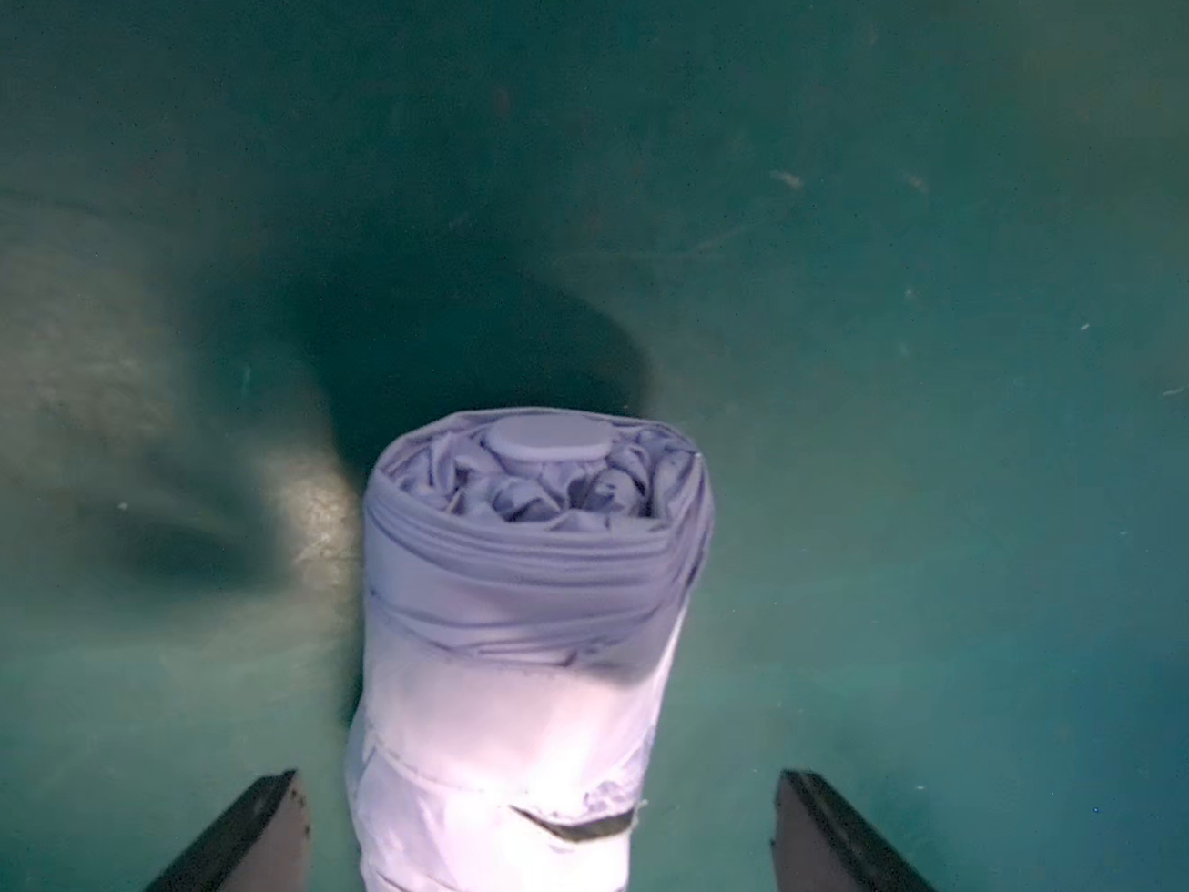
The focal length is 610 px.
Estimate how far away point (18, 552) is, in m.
0.099
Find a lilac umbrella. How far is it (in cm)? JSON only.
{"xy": [520, 650], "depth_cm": 9.1}
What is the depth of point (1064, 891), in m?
0.370
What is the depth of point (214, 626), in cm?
11.6
